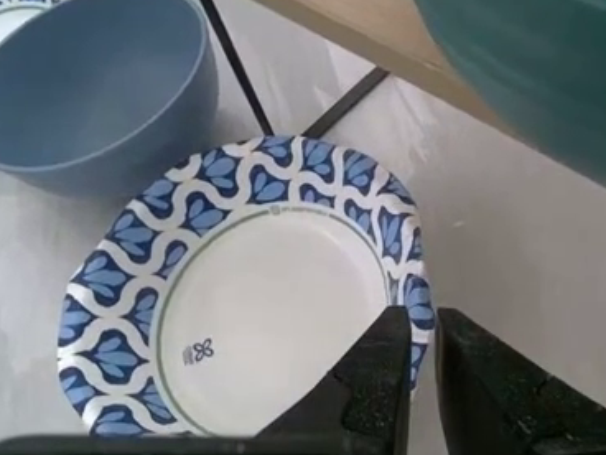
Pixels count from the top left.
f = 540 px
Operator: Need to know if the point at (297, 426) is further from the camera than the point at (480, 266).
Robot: no
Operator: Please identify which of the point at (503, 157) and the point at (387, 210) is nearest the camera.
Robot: the point at (387, 210)
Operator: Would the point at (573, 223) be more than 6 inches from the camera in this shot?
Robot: yes
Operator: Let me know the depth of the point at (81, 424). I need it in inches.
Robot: 12 inches
